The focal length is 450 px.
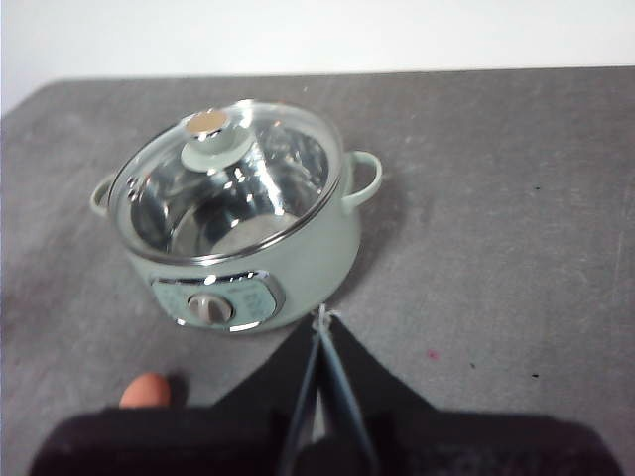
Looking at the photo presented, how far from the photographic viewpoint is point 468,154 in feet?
1.972

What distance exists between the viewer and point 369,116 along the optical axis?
700 millimetres

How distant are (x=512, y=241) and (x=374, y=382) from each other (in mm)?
448

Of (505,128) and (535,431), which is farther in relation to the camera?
(505,128)

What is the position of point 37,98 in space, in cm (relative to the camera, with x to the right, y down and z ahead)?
(-61.9, -29.7, 96.3)

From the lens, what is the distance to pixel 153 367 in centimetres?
46.8

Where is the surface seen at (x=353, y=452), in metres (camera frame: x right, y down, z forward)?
(0.005, 0.039, 0.082)

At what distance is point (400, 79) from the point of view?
75.9cm

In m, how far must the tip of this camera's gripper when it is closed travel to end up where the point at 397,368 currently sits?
0.310

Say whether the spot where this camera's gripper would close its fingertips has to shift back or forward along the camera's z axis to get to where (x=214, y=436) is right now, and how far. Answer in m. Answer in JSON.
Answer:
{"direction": "back", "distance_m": 0.081}

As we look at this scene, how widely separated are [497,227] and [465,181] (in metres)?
0.085

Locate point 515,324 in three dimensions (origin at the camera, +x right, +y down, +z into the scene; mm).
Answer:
(181, 84, 428)

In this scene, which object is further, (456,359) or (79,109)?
(79,109)

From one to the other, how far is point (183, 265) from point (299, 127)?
20.5 cm

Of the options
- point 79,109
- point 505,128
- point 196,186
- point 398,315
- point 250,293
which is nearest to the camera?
point 250,293

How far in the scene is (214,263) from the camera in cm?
37.0

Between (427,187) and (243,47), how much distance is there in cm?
48.7

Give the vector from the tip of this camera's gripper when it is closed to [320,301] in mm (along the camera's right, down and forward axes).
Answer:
(-4, 40, 318)

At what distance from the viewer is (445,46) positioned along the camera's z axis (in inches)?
28.80

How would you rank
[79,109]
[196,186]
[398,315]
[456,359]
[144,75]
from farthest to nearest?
[144,75] → [79,109] → [196,186] → [398,315] → [456,359]

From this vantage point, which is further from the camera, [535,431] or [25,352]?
[25,352]

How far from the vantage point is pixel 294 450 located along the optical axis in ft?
0.283

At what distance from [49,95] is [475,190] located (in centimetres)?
91.0

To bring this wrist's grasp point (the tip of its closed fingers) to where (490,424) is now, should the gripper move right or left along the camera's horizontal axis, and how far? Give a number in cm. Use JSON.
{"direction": "right", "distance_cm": 2.1}

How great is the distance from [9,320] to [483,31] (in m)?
0.773

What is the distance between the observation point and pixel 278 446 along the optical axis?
2.57 inches

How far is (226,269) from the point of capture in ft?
1.223
